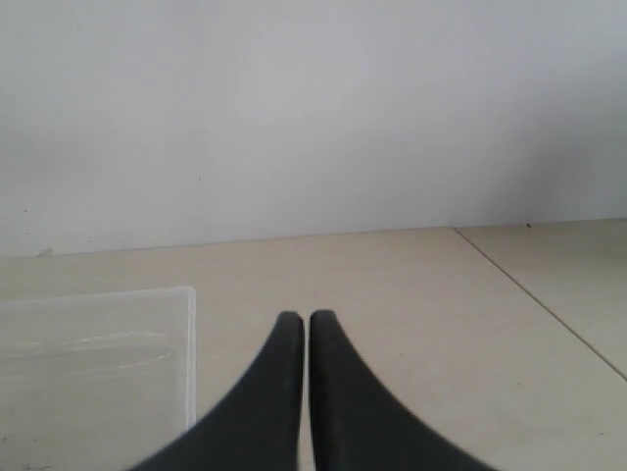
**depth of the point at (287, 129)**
~25.2 inches

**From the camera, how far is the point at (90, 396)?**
~16.1 inches

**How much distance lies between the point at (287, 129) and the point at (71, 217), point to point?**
~12.2 inches

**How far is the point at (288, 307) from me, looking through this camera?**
~21.2 inches

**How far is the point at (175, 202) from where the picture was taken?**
~26.0 inches

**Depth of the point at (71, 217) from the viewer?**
~25.4 inches

